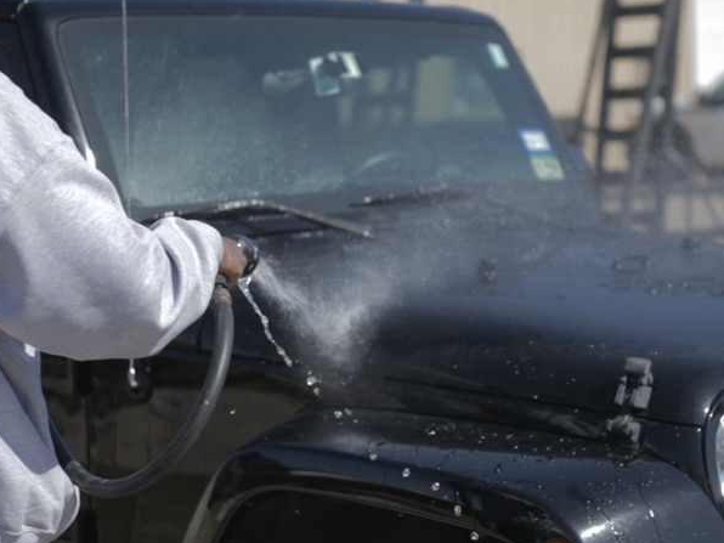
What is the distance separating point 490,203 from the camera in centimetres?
576

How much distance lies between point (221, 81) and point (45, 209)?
8.89 ft

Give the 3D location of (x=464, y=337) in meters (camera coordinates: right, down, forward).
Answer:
(0.18, 0.11, 4.24)

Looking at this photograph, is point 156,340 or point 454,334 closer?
point 156,340

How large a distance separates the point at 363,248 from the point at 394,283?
29 centimetres

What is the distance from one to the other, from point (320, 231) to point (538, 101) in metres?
1.72

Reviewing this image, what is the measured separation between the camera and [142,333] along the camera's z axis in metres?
3.05

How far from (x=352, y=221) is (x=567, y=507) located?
1892 millimetres

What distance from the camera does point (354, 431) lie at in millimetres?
4051

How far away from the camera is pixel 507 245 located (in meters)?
5.33

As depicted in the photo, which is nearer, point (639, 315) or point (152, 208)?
point (639, 315)

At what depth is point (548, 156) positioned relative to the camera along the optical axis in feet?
21.1

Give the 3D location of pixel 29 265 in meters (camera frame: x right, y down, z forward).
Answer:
(-0.39, -0.01, 2.88)

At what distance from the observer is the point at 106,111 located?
5176 millimetres

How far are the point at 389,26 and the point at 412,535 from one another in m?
2.66

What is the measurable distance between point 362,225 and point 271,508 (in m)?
1.22

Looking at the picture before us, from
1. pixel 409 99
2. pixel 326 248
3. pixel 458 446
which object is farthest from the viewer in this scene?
pixel 409 99

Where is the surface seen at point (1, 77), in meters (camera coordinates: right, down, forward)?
(-0.46, -0.25, 3.08)

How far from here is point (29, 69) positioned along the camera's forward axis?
205 inches

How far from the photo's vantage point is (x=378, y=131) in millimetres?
5949

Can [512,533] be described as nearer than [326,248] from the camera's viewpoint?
Yes

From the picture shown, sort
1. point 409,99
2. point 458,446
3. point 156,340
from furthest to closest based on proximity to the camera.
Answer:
point 409,99 → point 458,446 → point 156,340

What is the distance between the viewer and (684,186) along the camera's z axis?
14686mm
